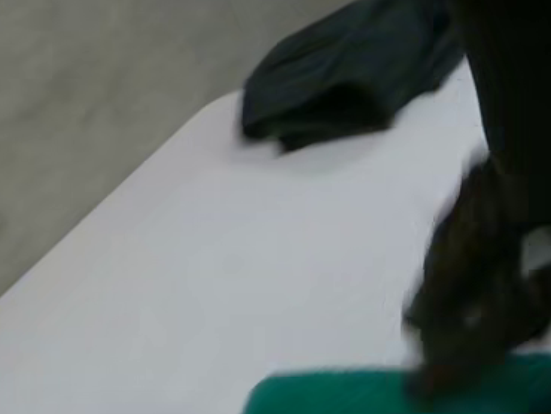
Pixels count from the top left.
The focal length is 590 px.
Question: Between the point at (142, 325) and the dark garment near (344, 84), which is further from where the shot was taken?
Answer: the dark garment near (344, 84)

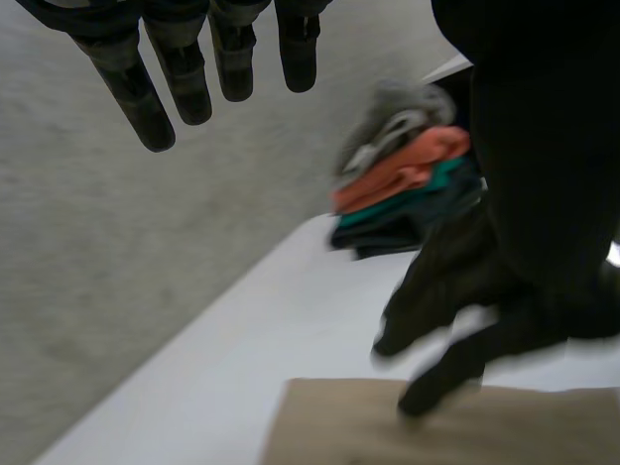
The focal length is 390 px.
Question: Between the grey wall near (82, 255) and the folded tan cloth near (469, 438), which is further from where the shot was taken?
Answer: the grey wall

